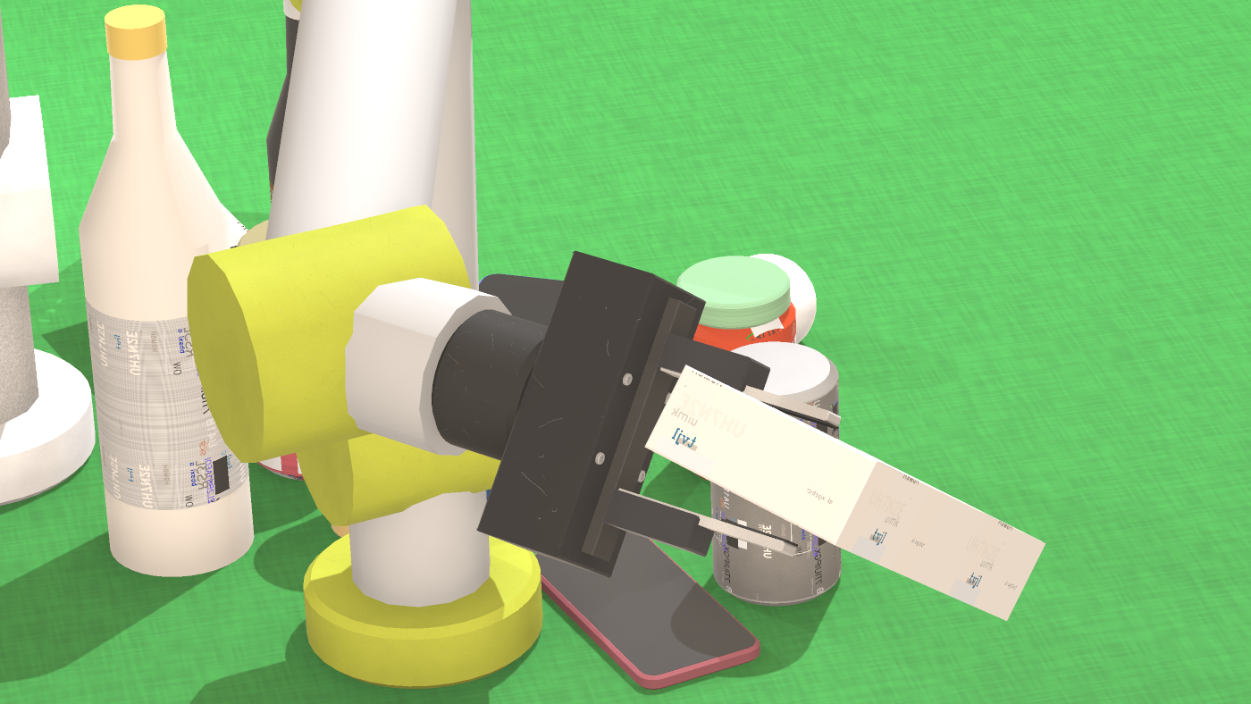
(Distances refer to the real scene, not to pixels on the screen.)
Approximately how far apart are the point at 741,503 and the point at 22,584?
1.251 feet

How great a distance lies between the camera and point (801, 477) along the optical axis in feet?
5.777

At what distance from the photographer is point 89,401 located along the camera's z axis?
252.4 centimetres

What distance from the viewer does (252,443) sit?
6.385ft

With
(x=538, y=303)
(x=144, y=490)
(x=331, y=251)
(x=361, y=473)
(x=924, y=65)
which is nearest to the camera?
(x=331, y=251)

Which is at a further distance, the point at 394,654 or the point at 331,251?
the point at 394,654

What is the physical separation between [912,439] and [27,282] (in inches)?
19.07

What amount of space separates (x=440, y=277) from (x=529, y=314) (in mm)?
703

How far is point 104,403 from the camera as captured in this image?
2.385m

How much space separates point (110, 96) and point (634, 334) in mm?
1136

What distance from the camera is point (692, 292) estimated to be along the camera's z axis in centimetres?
244.3

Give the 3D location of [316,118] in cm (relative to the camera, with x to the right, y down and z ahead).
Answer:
(-13.4, -10.2, 201.8)

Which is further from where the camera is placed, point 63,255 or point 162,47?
point 63,255

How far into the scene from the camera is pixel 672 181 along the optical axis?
2.815 metres

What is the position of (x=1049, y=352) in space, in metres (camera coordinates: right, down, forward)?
(0.238, 0.000, 2.603)

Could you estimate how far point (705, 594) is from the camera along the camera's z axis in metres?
2.365

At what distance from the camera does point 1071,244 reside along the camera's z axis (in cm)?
272.2

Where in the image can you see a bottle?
[144,327]
